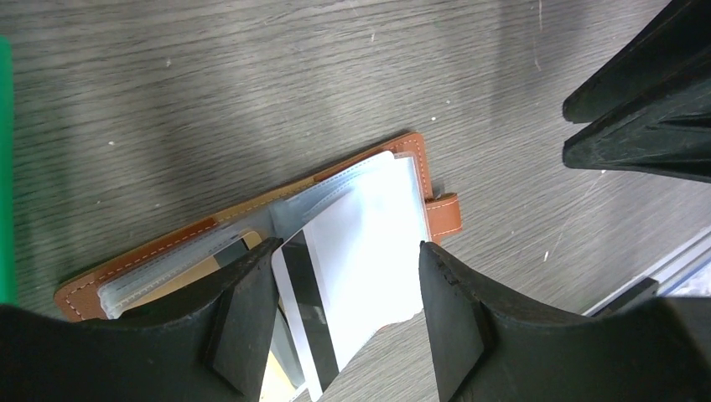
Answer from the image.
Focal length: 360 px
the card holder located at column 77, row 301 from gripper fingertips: 10 cm
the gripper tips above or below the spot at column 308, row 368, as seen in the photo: above
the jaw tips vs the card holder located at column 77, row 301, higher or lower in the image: higher
